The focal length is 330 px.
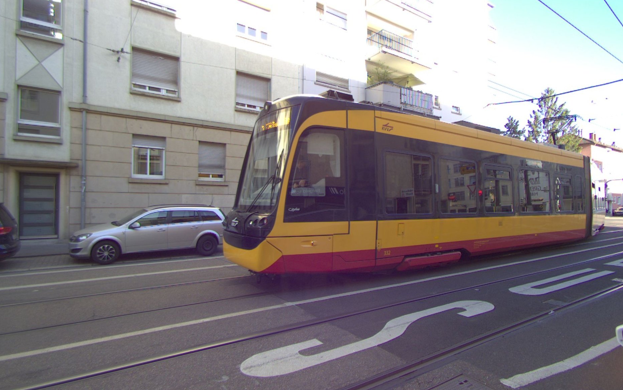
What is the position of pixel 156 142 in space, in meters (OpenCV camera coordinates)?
(-6.21, -2.01, 13.27)

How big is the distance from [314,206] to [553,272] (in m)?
5.38

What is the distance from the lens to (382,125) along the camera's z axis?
20.7 feet

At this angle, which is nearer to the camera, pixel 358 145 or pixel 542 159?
pixel 358 145

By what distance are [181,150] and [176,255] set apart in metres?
5.24

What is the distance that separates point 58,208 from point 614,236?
21.8 m

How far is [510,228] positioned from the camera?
357 inches

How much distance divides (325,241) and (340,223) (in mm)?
401

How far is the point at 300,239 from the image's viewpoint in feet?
18.2

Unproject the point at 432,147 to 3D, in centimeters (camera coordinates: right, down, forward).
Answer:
(266, -100, 724)

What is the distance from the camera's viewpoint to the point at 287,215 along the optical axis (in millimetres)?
5480

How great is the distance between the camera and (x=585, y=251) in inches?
397

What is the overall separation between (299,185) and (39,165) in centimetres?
1050

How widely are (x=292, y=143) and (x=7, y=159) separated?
32.8 feet

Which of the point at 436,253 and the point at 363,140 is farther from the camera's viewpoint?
the point at 436,253

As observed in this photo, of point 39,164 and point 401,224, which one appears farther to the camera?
point 39,164

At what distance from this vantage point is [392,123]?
6513 mm

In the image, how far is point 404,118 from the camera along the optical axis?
262 inches

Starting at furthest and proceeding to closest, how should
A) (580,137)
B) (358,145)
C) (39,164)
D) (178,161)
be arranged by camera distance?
(580,137) > (178,161) > (39,164) > (358,145)

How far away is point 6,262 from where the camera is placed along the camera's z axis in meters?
8.34

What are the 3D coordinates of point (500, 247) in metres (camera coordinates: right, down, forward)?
(5.12, 1.36, 8.92)

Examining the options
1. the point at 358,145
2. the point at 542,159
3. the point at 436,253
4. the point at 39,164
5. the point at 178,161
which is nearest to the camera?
the point at 358,145

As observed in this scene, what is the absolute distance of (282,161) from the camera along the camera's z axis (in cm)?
769
